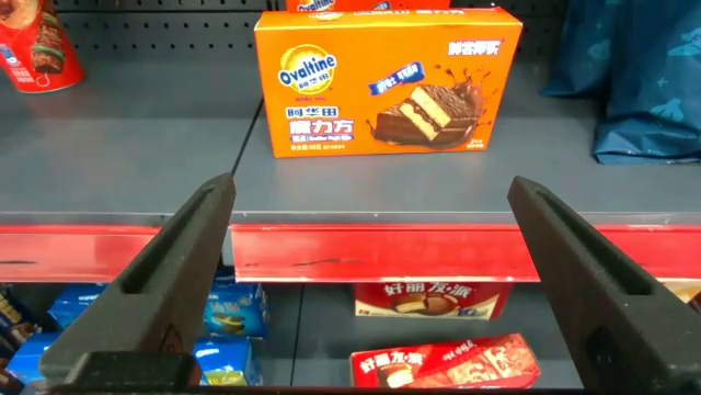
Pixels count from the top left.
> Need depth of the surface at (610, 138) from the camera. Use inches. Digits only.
12.4
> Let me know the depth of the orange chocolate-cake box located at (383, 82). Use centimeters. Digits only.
30.8
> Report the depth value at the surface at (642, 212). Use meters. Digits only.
0.263
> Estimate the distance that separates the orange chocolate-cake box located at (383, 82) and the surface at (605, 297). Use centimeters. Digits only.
26.1
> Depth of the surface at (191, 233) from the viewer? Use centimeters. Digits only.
9.1
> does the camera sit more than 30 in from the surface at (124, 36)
No.
